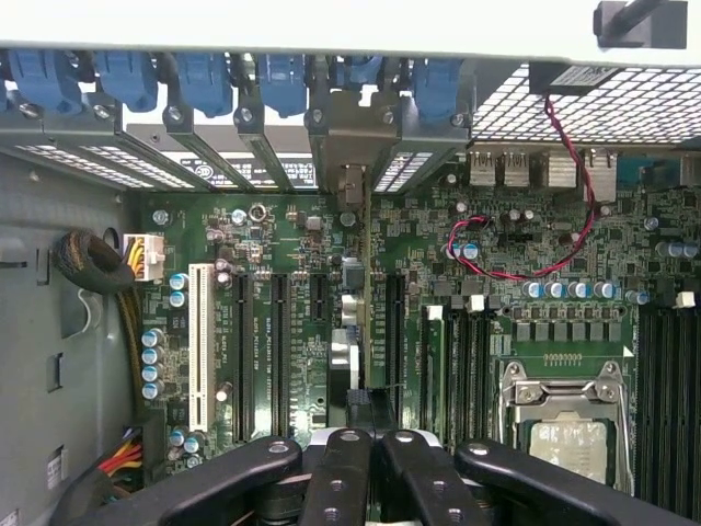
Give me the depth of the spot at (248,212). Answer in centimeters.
23.1
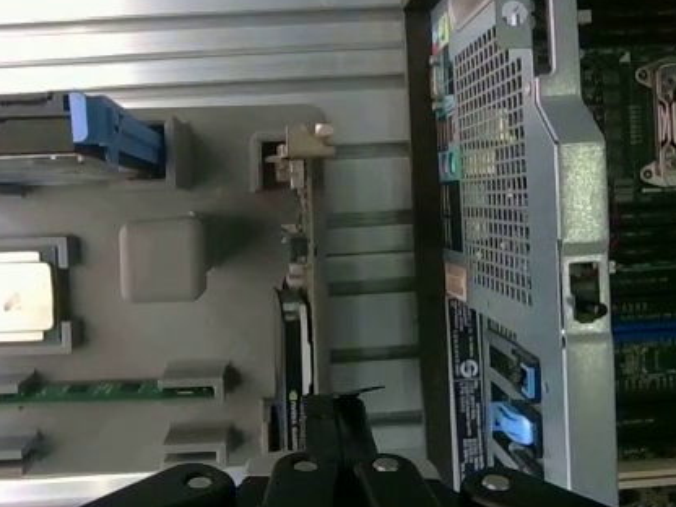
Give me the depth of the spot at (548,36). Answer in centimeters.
22.2
